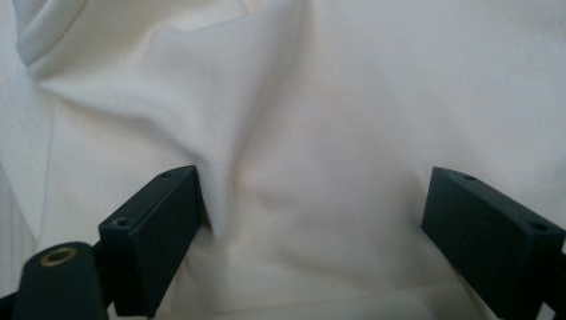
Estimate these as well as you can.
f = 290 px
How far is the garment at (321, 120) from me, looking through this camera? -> 4.8 inches.
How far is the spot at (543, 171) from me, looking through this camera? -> 4.3 inches.
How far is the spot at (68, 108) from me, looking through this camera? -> 5.0 inches.
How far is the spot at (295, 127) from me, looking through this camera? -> 4.8 inches.
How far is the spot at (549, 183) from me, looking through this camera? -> 4.2 inches.
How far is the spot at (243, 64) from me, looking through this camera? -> 4.5 inches.
